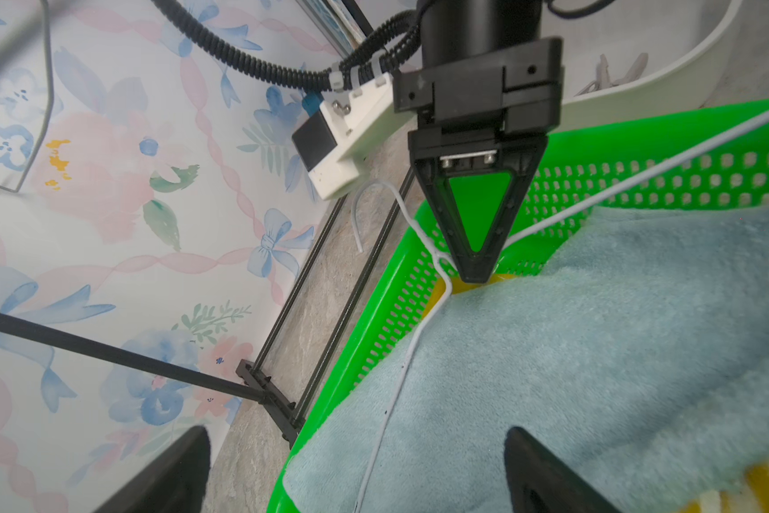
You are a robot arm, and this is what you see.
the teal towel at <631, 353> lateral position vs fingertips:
Right 127 millimeters.
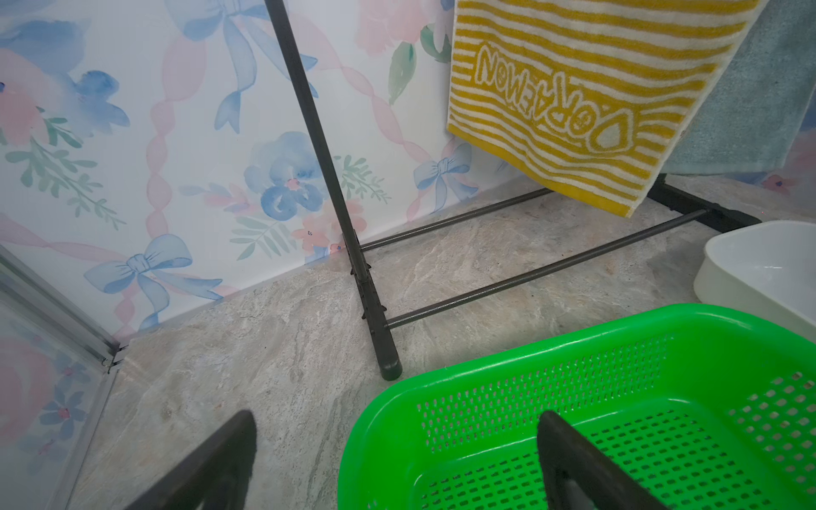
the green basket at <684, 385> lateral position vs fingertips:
Right 275 millimeters.
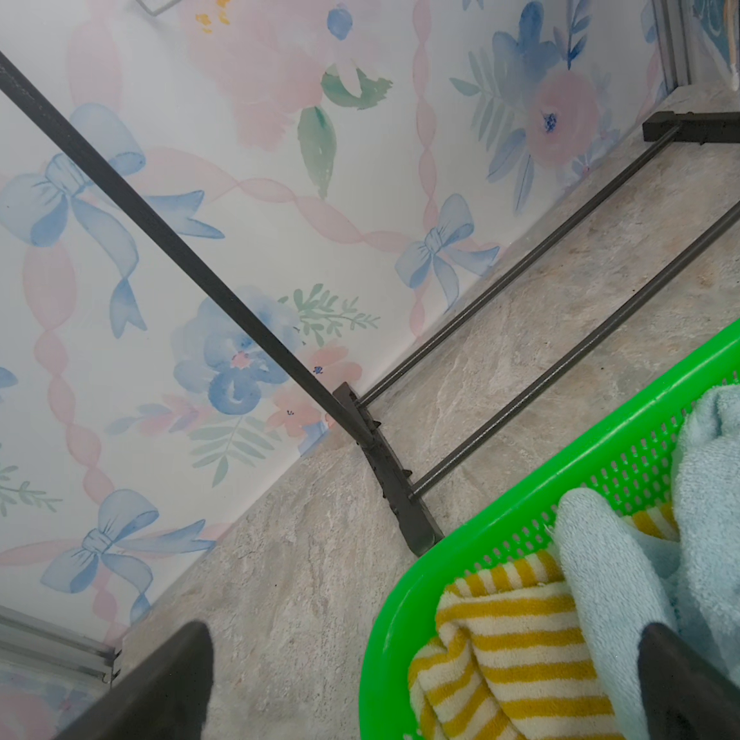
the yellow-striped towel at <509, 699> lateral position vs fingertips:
Right 40 millimeters.
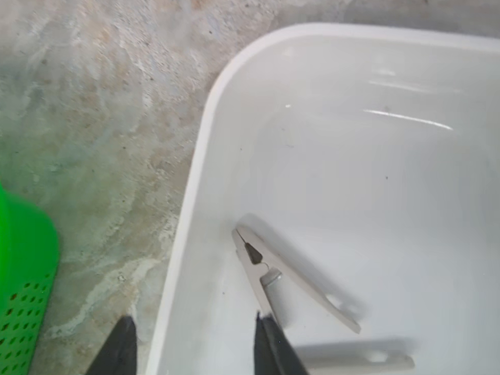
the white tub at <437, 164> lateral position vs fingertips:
Right 129 millimeters.
